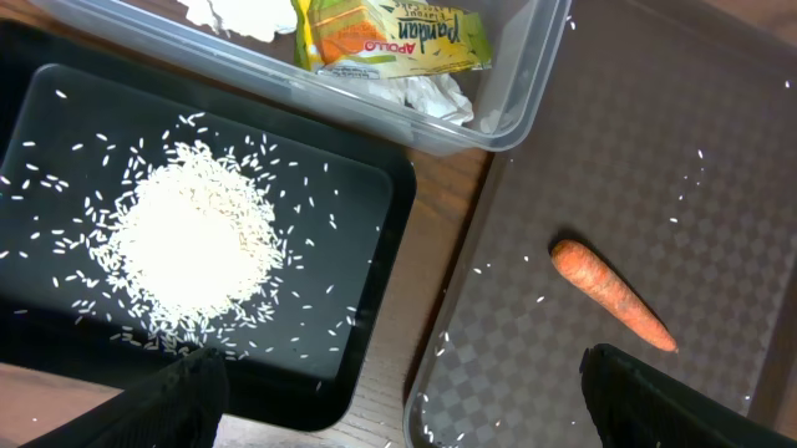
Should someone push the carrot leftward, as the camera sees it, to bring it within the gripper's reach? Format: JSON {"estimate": "yes"}
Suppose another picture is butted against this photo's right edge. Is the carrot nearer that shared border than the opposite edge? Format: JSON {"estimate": "yes"}
